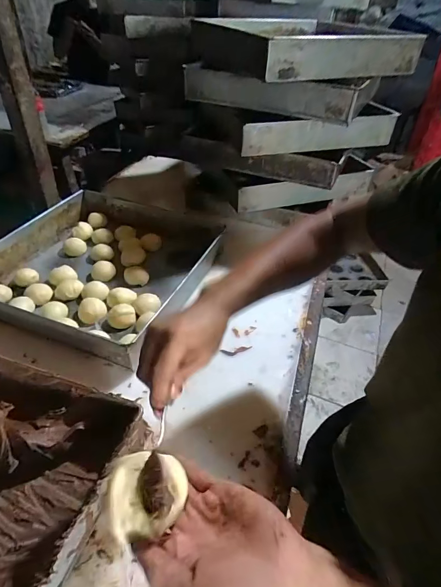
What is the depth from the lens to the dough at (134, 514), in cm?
25.6
